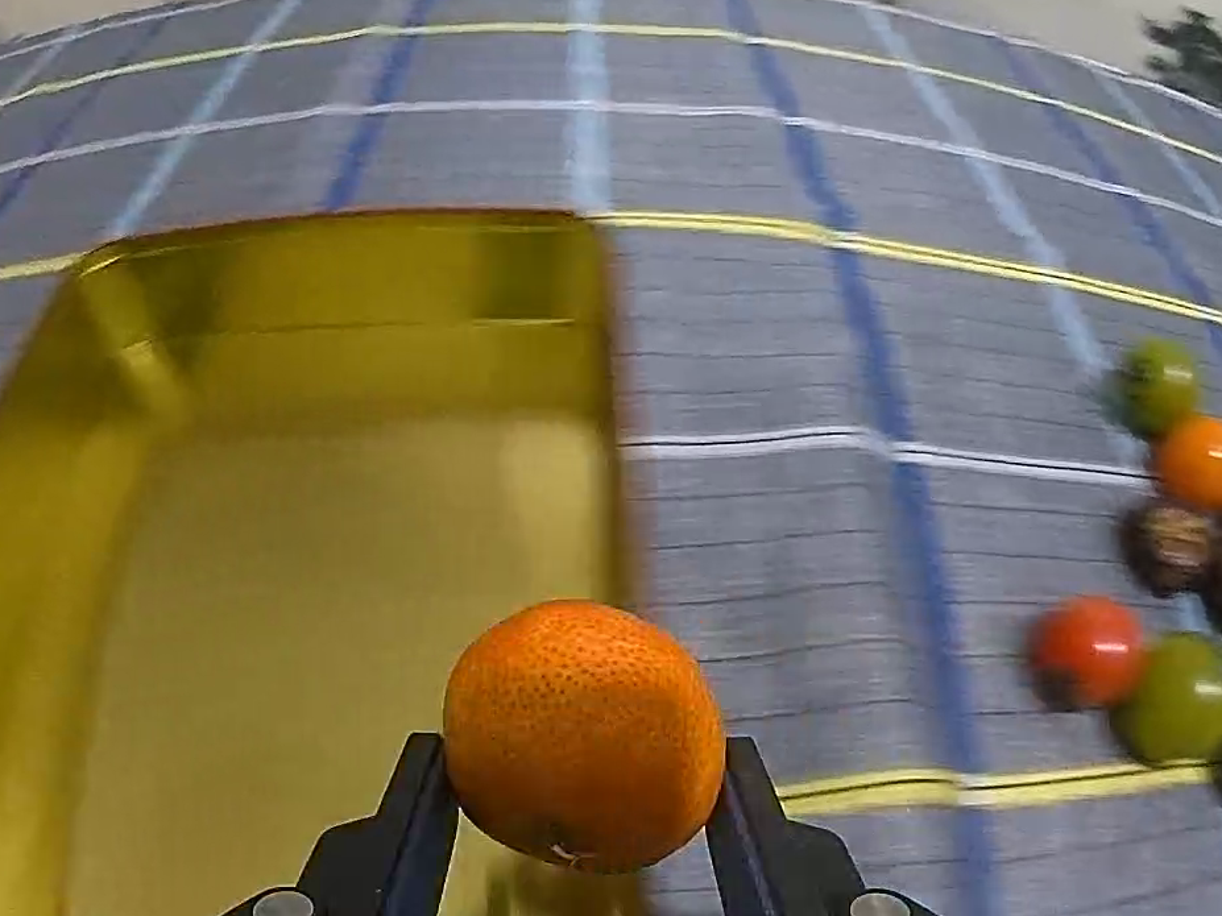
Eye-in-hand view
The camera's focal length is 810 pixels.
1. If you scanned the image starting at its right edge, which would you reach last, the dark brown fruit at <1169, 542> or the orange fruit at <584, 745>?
the orange fruit
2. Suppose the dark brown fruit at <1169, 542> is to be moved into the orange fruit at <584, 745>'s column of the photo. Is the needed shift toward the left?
yes
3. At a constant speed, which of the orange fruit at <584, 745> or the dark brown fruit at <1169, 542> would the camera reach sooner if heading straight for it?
the orange fruit
